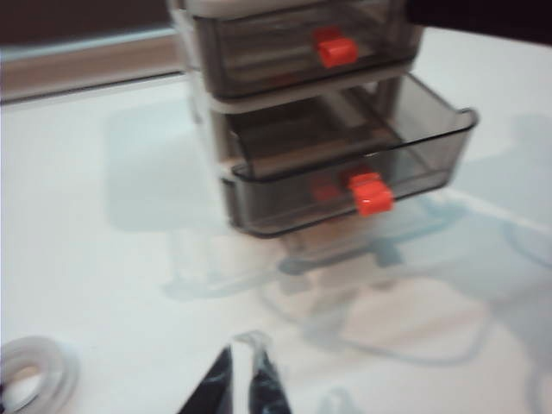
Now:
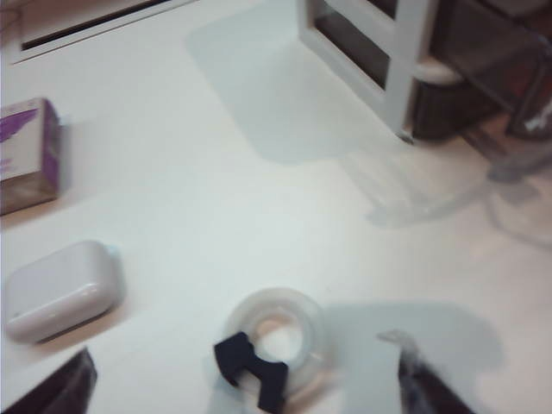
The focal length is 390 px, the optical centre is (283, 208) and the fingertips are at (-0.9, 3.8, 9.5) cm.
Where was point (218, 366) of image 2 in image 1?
out of view
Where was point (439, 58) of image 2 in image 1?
[234, 161]
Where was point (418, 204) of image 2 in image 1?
[211, 281]
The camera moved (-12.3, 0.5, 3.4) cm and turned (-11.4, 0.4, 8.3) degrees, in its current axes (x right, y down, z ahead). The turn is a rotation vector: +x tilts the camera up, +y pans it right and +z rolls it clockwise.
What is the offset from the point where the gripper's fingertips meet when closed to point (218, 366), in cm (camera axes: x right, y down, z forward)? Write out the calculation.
In image 1: out of view, so can't triangulate
Depth ~ 17.3 cm
Right of the camera = (x - centre x) * depth / focal length = (218 - 283) * 17.3 / 390 = -2.9 cm
Down from the camera = (y - centre y) * depth / focal length = (366 - 208) * 17.3 / 390 = 7.0 cm
Offset = (right, down, depth) - fingertips = (-2.9, 7.0, 17.3) - (-0.9, 3.8, 9.5) = (-2.0, 3.2, 7.8) cm
If I closed now, would that point be between the fingertips? no
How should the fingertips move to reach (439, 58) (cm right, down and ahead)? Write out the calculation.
In image 1: (234, 161)
Lens distortion: small
Without the rotation = (234, 161) rotated by (11.4, -0.4, -8.3) degrees = (217, 88)
Shift in x = 217 - 439 = -222 px
Pixels from centre = 217 - 283 = -66 px
Depth = (focal length * move right - pixels from centre * move ahead) / shift = (390 * (-12.3) - (-66) * 3.4) / (-222) = (-4797 - (-224.4)) / (-222) = -4572.6 / (-222) = 20.6 cm
Right of the camera = (x - centre x) * depth / focal length = (439 - 283) * 20.6 / 390 = 8.2 cm
Down from the camera = (y - centre y) * depth / focal length = (58 - 208) * 20.6 / 390 = -7.9 cm
Offset = (right, down, depth) - fingertips = (8.2, -7.9, 20.6) - (-0.9, 3.8, 9.5) = (9.1, -11.7, 11.1) cm
If I closed now, would that point be between the fingertips? no
